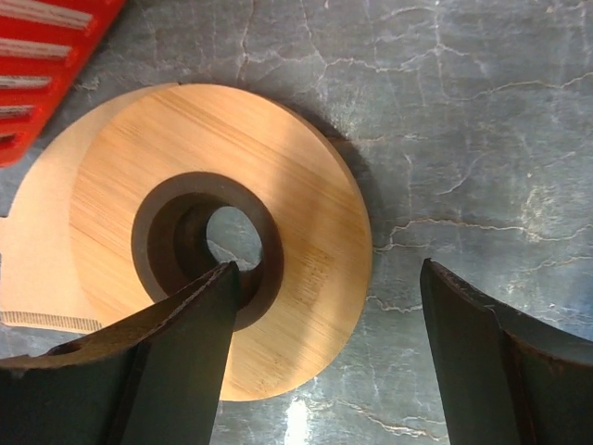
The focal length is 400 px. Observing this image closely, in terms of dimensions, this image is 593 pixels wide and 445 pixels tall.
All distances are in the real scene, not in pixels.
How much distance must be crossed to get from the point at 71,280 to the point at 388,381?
157 millimetres

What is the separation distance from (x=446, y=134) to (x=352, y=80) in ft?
0.131

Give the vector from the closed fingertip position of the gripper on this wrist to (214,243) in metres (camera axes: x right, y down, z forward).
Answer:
(-0.048, -0.010, 0.029)

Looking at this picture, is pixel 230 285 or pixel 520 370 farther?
pixel 230 285

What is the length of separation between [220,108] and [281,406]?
0.133m

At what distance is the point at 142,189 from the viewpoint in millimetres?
153

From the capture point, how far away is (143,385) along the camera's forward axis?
7.5 cm

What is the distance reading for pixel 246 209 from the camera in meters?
0.145

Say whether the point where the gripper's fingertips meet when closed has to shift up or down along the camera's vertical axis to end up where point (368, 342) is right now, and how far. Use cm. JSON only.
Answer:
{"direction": "down", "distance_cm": 3.1}

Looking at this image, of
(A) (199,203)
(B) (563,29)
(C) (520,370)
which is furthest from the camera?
(A) (199,203)

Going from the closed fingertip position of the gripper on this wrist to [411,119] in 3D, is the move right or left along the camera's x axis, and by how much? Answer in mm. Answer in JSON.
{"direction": "right", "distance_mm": 30}

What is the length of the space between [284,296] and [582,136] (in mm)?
117

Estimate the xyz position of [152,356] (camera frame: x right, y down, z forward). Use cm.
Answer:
(-2.7, 2.6, 7.9)

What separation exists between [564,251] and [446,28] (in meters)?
0.090

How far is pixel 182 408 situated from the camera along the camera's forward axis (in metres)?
0.095

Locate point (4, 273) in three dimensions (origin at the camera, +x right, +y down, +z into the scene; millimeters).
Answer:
(-147, 26, 215)

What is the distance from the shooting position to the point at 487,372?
8.2 centimetres

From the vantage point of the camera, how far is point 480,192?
141 mm

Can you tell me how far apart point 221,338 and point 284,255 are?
0.034m

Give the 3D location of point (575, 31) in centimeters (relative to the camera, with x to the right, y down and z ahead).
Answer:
(9.1, -6.3, 12.2)

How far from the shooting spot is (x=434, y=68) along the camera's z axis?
0.137 metres

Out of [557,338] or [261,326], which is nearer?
[557,338]

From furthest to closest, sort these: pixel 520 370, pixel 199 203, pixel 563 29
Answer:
pixel 199 203, pixel 563 29, pixel 520 370

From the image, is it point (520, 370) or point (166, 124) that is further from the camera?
point (166, 124)

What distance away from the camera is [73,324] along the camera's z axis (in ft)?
0.687

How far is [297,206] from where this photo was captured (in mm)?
136

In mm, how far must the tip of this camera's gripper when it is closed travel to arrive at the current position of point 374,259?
21
